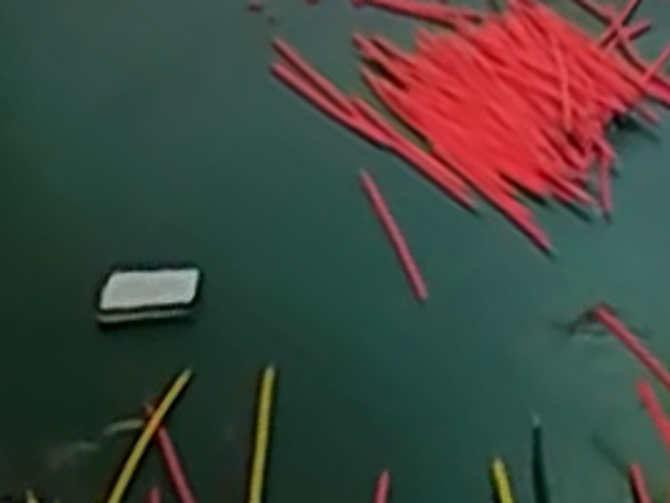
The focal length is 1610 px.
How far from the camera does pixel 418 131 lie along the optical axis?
314mm

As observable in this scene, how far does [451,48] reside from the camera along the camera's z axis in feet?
1.111

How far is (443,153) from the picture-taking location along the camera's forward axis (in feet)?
1.002

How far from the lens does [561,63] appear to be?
324 millimetres

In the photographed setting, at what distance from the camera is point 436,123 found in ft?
1.025

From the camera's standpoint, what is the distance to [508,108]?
0.311m

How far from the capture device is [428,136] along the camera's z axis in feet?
1.022

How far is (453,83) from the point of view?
325mm

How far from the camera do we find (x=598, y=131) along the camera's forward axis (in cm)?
30.4
